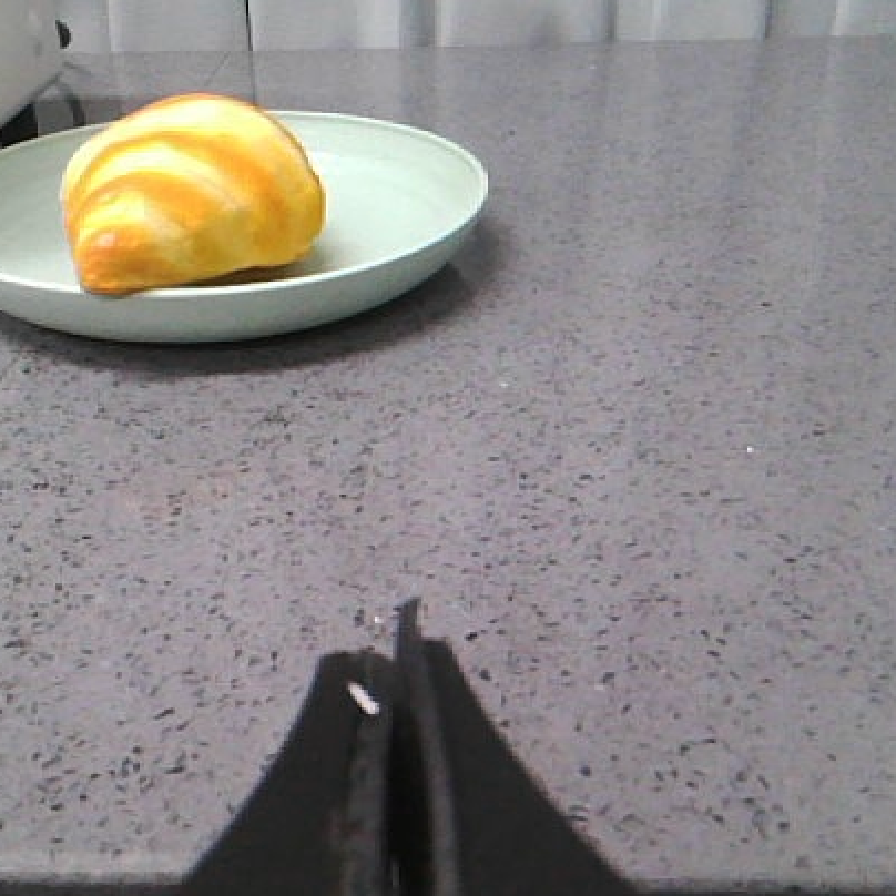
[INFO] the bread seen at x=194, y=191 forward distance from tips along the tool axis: 0.218 m
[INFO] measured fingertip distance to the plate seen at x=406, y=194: 0.329 m
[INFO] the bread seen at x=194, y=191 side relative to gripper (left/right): Left
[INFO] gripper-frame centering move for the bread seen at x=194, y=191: Left by 0.054 m; up by 0.026 m
